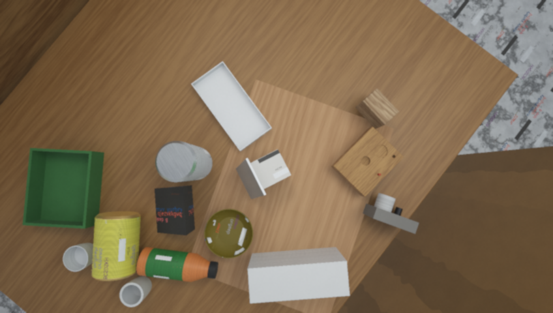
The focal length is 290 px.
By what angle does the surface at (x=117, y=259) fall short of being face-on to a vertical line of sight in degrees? 32°
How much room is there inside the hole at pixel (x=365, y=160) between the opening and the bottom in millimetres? 6 millimeters
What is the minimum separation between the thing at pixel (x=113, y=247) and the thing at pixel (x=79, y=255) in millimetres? 16 millimeters
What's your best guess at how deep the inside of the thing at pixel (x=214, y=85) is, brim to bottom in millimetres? 12 millimeters
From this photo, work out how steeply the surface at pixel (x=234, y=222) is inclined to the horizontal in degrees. 0°
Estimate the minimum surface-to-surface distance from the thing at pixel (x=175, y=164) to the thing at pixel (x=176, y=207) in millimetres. 11 millimeters
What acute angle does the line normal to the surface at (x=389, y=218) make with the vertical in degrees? 0°
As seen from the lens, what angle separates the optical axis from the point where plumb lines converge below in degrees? 3°
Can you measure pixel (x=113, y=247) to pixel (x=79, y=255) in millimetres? 125 millimeters
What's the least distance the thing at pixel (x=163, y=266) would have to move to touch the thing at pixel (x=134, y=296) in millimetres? 11 millimeters
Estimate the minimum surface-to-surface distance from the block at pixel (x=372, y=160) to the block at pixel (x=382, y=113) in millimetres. 10 millimeters
